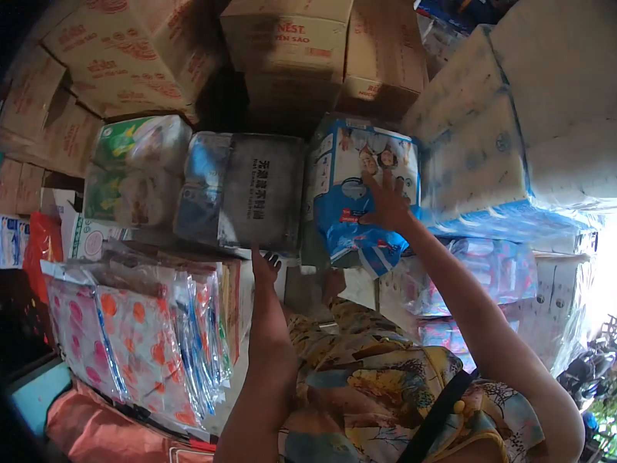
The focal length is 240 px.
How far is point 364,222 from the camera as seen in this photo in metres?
0.481

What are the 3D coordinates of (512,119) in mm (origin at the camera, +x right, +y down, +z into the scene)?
(292, -167, 219)

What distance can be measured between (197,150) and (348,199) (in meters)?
0.578

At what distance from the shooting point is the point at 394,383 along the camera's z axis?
22.1 cm

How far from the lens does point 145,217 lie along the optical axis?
2.189ft

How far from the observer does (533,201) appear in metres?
0.210

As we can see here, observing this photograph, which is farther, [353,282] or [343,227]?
[353,282]

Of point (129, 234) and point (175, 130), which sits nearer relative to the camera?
point (175, 130)

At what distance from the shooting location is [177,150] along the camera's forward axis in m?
0.692

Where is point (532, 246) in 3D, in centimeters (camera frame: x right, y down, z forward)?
(74.6, 5.2, 52.9)

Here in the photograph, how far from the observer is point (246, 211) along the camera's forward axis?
0.636m

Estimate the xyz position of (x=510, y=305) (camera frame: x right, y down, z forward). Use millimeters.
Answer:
(773, 299, 639)

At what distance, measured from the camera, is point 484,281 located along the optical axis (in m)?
0.468

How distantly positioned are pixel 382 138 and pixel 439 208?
20.0 cm

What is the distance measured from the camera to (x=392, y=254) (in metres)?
0.522

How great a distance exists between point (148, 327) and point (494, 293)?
0.770 meters

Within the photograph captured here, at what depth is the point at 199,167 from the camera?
2.408 feet

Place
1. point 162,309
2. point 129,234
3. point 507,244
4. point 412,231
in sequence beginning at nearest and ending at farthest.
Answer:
point 162,309
point 412,231
point 507,244
point 129,234

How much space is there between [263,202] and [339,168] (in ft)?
0.834

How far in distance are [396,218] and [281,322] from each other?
0.281m

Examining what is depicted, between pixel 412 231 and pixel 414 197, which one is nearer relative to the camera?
pixel 412 231

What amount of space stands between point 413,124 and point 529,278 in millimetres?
602

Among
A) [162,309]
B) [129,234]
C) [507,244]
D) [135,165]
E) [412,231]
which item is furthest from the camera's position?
[129,234]
